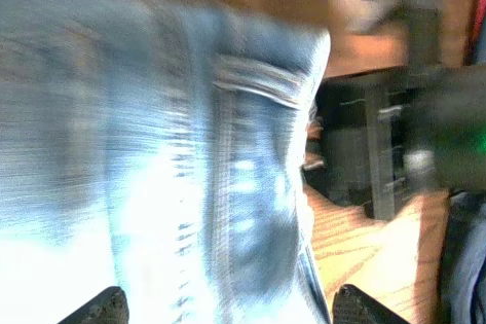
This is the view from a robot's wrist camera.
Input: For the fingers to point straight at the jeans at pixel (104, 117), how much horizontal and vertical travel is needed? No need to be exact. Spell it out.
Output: left eight centimetres / up two centimetres
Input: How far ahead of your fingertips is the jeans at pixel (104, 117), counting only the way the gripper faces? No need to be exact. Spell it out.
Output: fourteen centimetres
